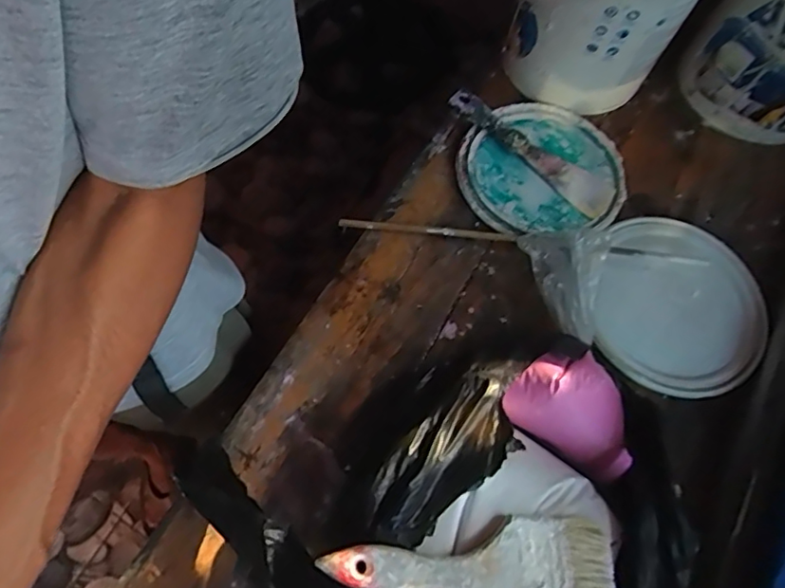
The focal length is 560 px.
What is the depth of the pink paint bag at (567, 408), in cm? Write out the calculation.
Opposite edges: (511, 382), (631, 465)
Real size across the line of sight ≈ 11.9 cm
Size in pixels = √((631 − 511)² + (465 − 382)²) = 146 px
Depth = focal length × real size ÷ size in pixels = 560 × 11.9 ÷ 146 = 45.6 cm
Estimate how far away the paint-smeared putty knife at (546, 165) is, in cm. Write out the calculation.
Opposite edges: (456, 91), (610, 206)
Real size across the line of sight ≈ 21.2 cm
Size in pixels = √((610 − 456)² + (206 − 91)²) = 192 px
Depth = focal length × real size ÷ size in pixels = 560 × 21.2 ÷ 192 = 61.8 cm
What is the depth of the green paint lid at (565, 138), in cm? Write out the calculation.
Opposite edges: (455, 170), (624, 170)
Real size across the line of sight ≈ 18.5 cm
Size in pixels = 624 − 455 = 169 px
Depth = focal length × real size ÷ size in pixels = 560 × 18.5 ÷ 169 = 61.3 cm
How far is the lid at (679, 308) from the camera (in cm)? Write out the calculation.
Opposite edges: (677, 220), (677, 398)
Real size across the line of sight ≈ 17.6 cm
Size in pixels = 398 − 220 = 178 px
Depth = focal length × real size ÷ size in pixels = 560 × 17.6 ÷ 178 = 55.4 cm
